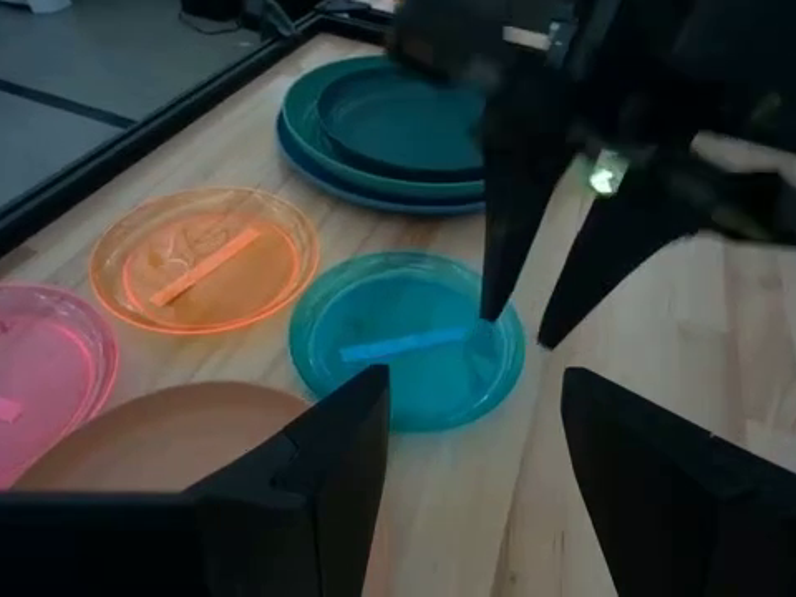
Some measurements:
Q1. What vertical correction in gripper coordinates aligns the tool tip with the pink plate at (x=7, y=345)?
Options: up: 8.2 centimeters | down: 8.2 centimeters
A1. down: 8.2 centimeters

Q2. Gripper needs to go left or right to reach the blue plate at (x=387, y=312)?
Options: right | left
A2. left

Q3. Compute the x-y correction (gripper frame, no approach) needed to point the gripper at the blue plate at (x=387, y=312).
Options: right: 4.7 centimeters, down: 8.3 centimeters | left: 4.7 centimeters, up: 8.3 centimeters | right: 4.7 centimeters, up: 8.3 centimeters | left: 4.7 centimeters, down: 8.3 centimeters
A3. left: 4.7 centimeters, down: 8.3 centimeters

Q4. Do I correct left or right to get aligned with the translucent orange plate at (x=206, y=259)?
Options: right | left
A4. left

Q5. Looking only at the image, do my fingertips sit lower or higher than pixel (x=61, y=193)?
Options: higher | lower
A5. lower

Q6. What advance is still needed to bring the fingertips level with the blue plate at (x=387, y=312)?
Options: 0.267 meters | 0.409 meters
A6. 0.267 meters

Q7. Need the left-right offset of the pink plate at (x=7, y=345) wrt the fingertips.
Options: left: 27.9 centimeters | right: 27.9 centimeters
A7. left: 27.9 centimeters

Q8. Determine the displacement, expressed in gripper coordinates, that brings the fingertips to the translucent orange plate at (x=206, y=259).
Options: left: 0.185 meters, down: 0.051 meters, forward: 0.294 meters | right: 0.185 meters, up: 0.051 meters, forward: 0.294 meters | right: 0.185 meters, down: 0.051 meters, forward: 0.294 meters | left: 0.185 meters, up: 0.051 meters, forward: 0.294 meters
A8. left: 0.185 meters, down: 0.051 meters, forward: 0.294 meters

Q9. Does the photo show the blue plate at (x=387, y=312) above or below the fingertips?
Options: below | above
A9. above

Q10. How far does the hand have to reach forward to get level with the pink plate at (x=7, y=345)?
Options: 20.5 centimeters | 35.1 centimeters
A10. 20.5 centimeters

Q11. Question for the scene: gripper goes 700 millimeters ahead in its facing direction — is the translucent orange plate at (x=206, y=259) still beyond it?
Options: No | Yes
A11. No

